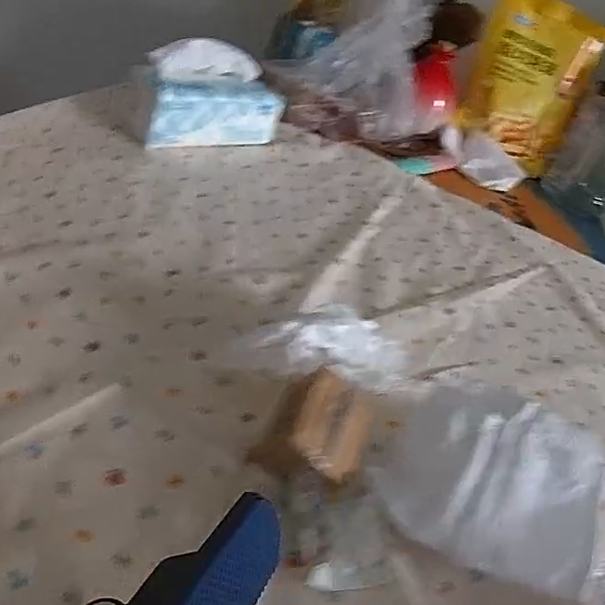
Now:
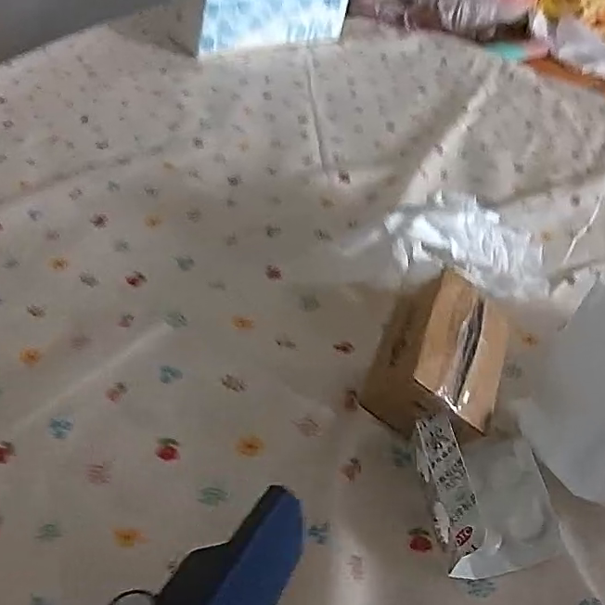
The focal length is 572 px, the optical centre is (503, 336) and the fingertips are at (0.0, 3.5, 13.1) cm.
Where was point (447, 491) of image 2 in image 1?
[311, 524]
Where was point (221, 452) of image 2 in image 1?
[154, 483]
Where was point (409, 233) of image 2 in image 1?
[300, 336]
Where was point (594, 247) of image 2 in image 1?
[457, 353]
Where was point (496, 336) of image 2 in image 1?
[361, 418]
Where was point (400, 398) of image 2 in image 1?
[281, 456]
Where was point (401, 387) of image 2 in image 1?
[281, 448]
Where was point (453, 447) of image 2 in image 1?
[316, 494]
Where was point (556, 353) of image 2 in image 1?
[402, 435]
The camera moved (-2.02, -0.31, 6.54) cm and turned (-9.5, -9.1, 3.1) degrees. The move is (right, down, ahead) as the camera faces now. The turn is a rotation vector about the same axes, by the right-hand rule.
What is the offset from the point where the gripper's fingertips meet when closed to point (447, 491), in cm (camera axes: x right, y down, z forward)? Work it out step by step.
In image 1: (311, 524)
Lens distortion: too large to triangulate
Estimated depth ~ 14.5 cm
Right of the camera = (x - centre x) * depth / focal length = (447 - 503) * 14.5 / 572 = -1.4 cm
Down from the camera = (y - centre y) * depth / focal length = (491 - 336) * 14.5 / 572 = 3.9 cm
From the fingertips = (right, down, depth) - fingertips = (-1.4, 3.9, 14.5) - (0.0, 3.5, 13.1) = (-1.4, 0.4, 1.4) cm
Is that point where the fingertips would close? maybe
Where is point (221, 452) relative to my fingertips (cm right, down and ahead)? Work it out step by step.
In image 1: (154, 483)
Lens distortion: too large to triangulate
Estimated depth ~ 15.0 cm
Right of the camera ~ -8.2 cm
Down from the camera ~ 3.4 cm
From the fingertips = (right, down, depth) - fingertips = (-8.2, 3.4, 15.0) - (0.0, 3.5, 13.1) = (-8.2, -0.1, 1.9) cm
Is that point where the fingertips would close? no
